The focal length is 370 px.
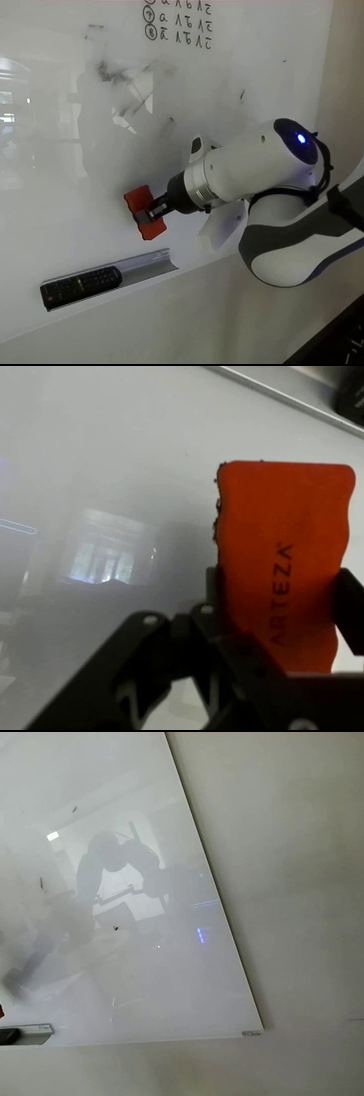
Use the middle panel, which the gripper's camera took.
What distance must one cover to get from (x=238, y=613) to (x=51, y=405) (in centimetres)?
17.2

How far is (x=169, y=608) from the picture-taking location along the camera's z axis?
0.246m

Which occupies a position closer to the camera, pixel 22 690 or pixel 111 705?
pixel 111 705

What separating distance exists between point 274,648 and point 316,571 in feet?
0.121

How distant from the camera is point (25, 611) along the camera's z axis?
0.227 metres

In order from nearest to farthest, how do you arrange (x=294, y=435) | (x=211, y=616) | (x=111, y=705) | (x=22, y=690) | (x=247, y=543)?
1. (x=111, y=705)
2. (x=211, y=616)
3. (x=247, y=543)
4. (x=22, y=690)
5. (x=294, y=435)

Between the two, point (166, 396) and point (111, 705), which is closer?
point (111, 705)

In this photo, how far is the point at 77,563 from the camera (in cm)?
23.3

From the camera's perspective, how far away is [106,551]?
0.777ft

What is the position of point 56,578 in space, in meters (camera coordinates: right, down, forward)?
(-0.075, 0.019, 0.231)

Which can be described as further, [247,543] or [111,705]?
[247,543]

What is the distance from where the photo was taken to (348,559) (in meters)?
0.278

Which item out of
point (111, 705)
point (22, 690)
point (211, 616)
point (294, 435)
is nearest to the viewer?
point (111, 705)

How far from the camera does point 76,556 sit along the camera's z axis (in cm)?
23.3

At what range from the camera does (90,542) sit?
23.5cm

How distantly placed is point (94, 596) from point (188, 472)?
0.330 feet

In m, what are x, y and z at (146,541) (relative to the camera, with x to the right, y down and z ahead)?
(-0.022, -0.004, 0.242)

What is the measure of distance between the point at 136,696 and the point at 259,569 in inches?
2.74

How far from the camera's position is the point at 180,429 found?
9.74 inches

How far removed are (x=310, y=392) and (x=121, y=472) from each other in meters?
0.148

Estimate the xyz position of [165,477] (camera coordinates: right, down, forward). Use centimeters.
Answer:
(-1.1, -4.6, 24.5)

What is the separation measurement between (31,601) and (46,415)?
112 mm

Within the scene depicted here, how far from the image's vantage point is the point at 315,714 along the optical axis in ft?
0.235
